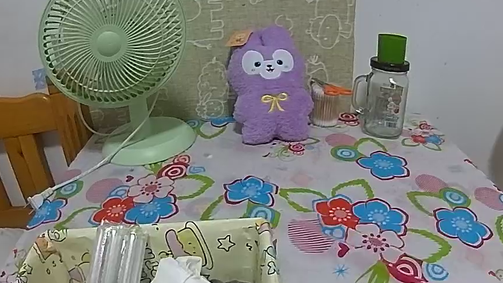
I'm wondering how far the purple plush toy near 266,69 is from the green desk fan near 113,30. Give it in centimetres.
around 27.6 cm

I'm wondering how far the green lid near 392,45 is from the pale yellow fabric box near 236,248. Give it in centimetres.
around 47.1 cm

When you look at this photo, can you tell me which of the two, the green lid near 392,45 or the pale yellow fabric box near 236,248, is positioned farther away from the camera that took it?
the green lid

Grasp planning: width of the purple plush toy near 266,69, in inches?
around 4.9 in

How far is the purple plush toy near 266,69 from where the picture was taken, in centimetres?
around 60.4 cm

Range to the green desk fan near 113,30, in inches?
around 16.5 in

